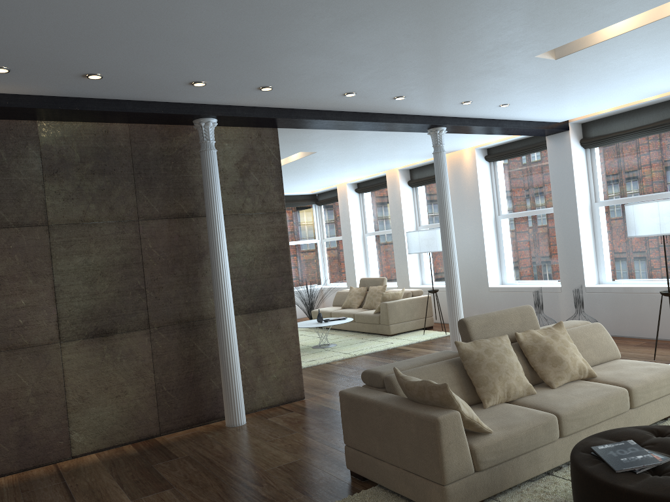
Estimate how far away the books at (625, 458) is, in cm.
290.5
